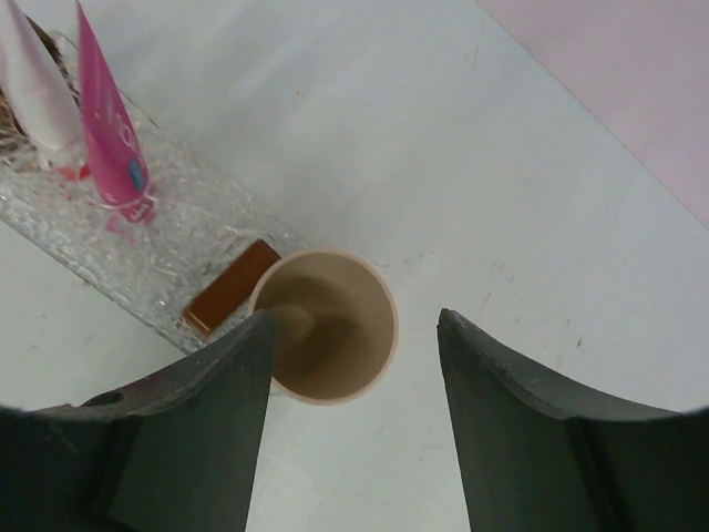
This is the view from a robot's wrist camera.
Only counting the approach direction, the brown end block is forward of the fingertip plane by 4.3 cm.
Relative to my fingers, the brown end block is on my left.
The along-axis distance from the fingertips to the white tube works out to 10.6 cm.
